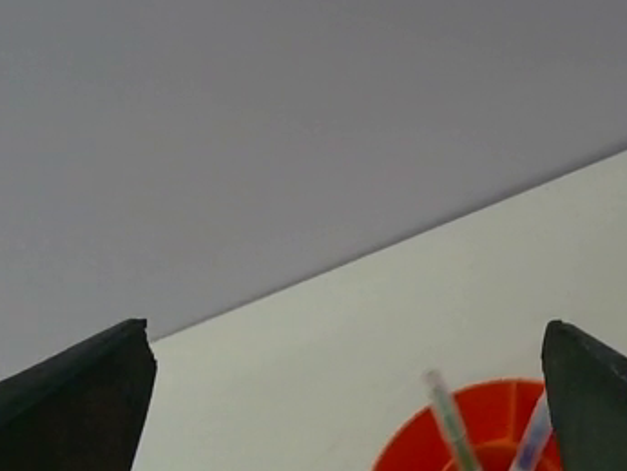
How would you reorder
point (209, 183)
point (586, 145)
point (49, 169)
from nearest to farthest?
point (49, 169) → point (209, 183) → point (586, 145)

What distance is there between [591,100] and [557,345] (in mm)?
406

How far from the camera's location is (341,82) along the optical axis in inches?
17.66

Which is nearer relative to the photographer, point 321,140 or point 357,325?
point 321,140

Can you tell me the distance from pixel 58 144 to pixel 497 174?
0.31 metres

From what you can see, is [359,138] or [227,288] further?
[227,288]

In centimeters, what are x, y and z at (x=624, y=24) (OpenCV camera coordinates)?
(20.4, -13.9, 45.1)

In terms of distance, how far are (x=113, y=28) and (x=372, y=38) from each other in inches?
5.82

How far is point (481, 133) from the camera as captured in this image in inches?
19.63

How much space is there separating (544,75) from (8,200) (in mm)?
362

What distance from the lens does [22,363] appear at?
596 millimetres

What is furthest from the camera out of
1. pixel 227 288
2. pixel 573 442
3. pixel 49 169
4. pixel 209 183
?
pixel 227 288

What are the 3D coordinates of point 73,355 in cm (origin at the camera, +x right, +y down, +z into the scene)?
(-4.0, 2.0, 12.2)

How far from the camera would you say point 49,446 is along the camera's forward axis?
10.5cm

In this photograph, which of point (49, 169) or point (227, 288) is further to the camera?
point (227, 288)

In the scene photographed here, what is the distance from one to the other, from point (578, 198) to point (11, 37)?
1.288 feet

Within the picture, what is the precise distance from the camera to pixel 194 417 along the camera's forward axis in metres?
0.54

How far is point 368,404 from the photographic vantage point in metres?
0.49

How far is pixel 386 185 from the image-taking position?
51.9 centimetres

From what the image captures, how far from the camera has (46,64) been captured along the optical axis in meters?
0.41

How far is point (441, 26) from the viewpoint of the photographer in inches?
16.96

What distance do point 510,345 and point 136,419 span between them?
1.229ft

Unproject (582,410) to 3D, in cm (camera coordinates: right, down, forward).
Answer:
(4.6, 3.0, 11.7)
